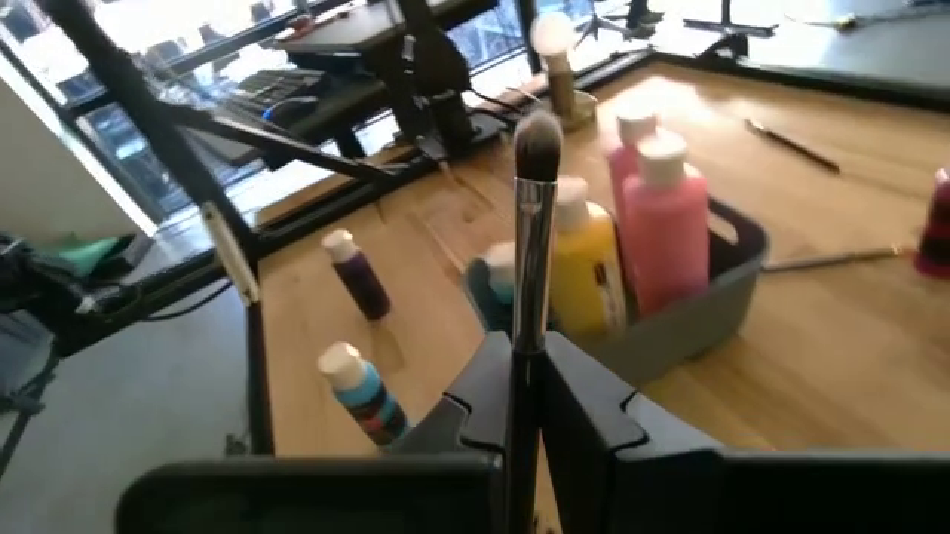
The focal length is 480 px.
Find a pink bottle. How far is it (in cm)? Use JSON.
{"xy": [664, 198], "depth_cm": 29.0}
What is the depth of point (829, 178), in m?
0.469
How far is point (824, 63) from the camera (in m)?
2.349
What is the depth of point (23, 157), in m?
2.749
